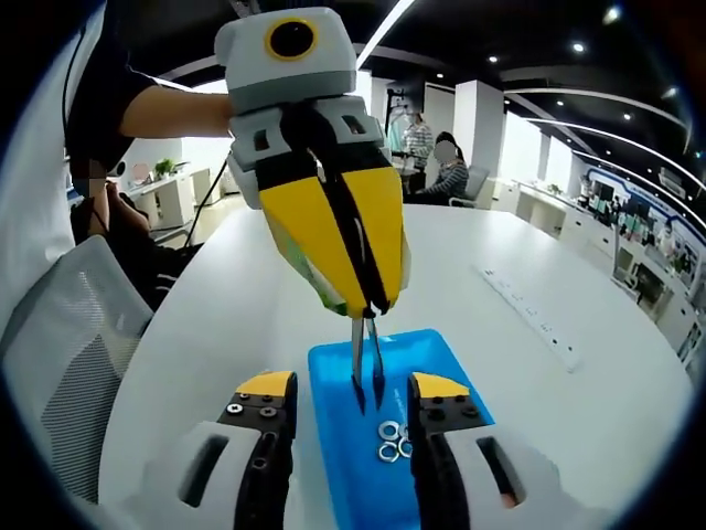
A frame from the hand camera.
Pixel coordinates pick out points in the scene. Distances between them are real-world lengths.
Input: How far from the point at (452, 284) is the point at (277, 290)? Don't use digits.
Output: twenty-nine centimetres
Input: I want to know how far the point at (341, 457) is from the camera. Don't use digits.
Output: fourteen centimetres
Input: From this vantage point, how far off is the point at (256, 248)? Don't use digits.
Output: forty-six centimetres
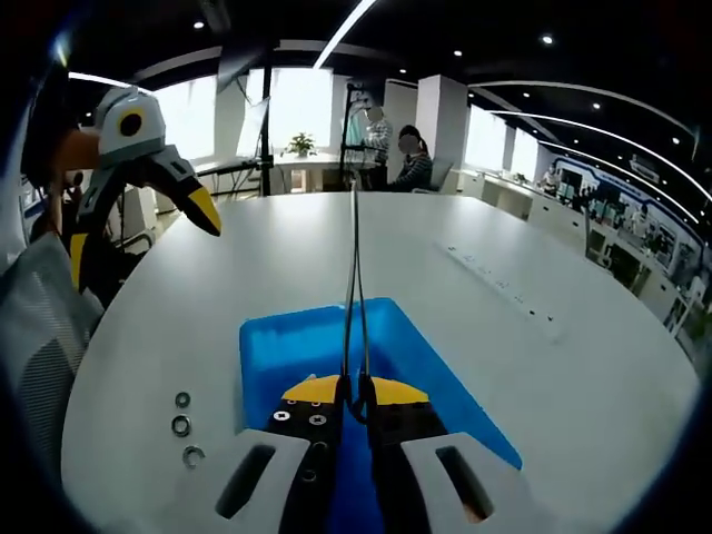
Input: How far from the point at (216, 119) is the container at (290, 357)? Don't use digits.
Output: four hundred sixty-four centimetres
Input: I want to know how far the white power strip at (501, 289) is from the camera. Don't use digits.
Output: thirty-one centimetres
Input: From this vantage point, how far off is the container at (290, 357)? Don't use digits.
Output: eighteen centimetres
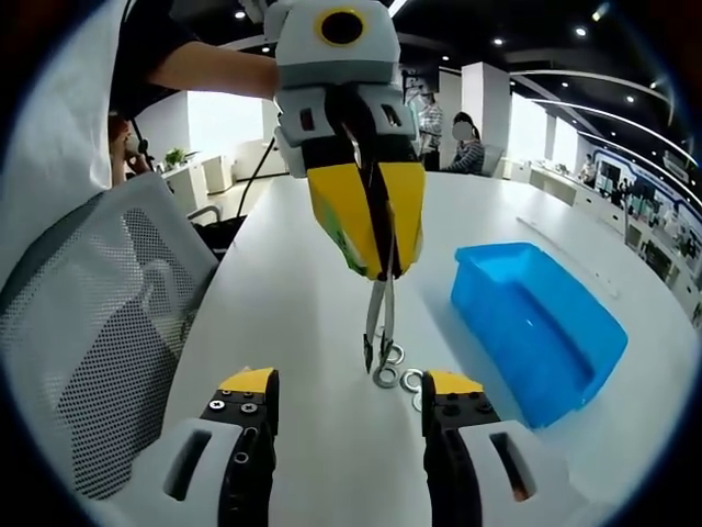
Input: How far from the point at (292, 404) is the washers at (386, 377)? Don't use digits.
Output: seven centimetres
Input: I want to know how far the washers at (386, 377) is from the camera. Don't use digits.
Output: fifteen centimetres
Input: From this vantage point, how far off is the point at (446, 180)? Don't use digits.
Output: sixty-seven centimetres
